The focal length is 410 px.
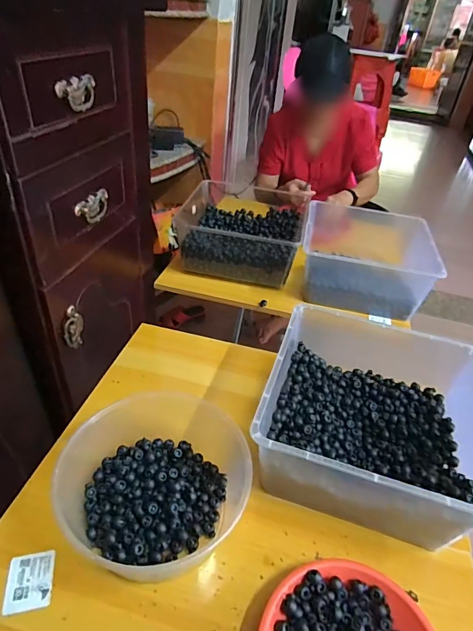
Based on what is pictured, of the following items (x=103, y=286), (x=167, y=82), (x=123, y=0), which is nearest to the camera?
(x=123, y=0)

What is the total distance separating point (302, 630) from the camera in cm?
43.4

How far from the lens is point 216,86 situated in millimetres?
1412

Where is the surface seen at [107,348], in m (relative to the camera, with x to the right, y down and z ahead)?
(-0.277, 0.070, 0.870)

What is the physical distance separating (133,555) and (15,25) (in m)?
0.620

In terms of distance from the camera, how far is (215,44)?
1313mm

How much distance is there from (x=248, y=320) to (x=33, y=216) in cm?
95.3

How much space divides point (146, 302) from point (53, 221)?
1.331 ft

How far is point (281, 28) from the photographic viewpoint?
74.97 inches

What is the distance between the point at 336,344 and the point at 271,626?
614 mm

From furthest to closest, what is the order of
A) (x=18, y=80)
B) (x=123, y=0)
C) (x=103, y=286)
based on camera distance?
(x=103, y=286), (x=123, y=0), (x=18, y=80)

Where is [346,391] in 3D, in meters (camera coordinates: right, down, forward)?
(0.183, 0.128, 0.679)

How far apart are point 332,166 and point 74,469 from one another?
1.205m

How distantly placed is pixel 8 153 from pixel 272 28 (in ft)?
6.580

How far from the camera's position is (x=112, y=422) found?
0.556 meters

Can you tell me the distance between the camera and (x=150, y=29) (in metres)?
1.279

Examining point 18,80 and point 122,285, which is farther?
point 122,285

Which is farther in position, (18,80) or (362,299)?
(362,299)

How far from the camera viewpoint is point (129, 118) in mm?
714

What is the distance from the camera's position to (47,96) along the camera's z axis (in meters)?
0.524

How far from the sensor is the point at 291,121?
127.8cm

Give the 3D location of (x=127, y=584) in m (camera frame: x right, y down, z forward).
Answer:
(-0.127, 0.311, 0.471)
